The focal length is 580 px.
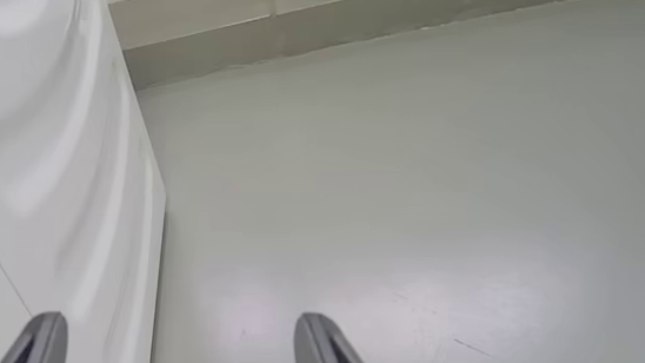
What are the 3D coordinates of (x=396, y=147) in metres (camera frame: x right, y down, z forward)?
(0.088, -0.040, 0.815)

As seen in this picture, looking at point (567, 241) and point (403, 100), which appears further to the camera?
point (403, 100)

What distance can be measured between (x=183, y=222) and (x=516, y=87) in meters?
0.483

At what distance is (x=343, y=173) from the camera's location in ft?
2.566

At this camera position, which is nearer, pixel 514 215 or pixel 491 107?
pixel 514 215

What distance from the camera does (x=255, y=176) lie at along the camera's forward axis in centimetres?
79.9

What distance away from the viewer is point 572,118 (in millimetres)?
826

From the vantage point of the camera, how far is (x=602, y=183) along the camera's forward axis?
72.3 cm

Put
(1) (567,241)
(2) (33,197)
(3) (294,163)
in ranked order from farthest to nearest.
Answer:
(3) (294,163), (1) (567,241), (2) (33,197)

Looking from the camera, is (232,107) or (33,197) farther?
(232,107)

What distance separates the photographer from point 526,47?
98.6cm

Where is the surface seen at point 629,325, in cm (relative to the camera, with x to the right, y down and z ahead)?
(25.7, 12.6, 56.3)

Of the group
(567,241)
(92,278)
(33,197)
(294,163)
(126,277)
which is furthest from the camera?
(294,163)

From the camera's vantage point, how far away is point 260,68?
1.059 m

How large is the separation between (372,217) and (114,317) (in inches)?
13.83

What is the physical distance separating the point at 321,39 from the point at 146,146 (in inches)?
18.58

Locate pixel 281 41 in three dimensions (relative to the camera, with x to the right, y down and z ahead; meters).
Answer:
(-0.075, -0.233, 1.050)

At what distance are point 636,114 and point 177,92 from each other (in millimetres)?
651

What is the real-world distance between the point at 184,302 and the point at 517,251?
0.341 metres

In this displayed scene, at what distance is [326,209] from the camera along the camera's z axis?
0.725 metres

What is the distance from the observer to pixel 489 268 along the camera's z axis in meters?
0.628

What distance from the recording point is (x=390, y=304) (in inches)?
23.52

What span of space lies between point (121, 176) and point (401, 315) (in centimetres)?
30.0
